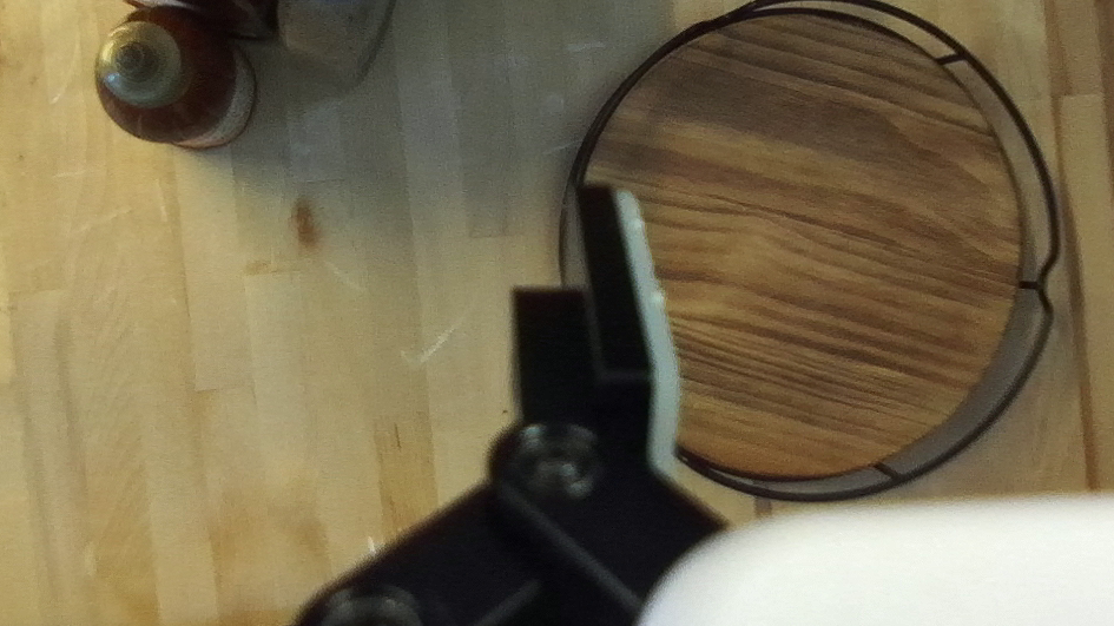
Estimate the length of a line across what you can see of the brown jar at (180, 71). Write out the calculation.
Physical size ≈ 5.0 cm
Edge pixels: (151, 140), (201, 23)
Apparent size = √((201 - 151)² + (140 - 23)²) = 127 px
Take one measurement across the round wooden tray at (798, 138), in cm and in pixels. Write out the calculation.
Physical size ≈ 25.0 cm
Edge pixels: (745, 10), (925, 471)
Apparent size = √((925 - 745)² + (471 - 10)²) = 495 px
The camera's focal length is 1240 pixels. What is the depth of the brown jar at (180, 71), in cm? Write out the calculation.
Depth = focal length × physical size / apparent size = 1240 × 5.0 / 127 = 48.8 cm
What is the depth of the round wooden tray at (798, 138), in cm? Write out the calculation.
Depth = focal length × physical size / apparent size = 1240 × 25.0 / 495 = 62.6 cm
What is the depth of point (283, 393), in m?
0.61
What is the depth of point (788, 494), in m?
0.61
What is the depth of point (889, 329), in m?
0.61
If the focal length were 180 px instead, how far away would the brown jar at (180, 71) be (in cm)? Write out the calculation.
Depth = focal length × physical size / apparent size = 180 × 5.0 / 127 = 7.1 cm
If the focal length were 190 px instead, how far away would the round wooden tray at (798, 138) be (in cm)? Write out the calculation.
Depth = focal length × physical size / apparent size = 190 × 25.0 / 495 = 9.6 cm
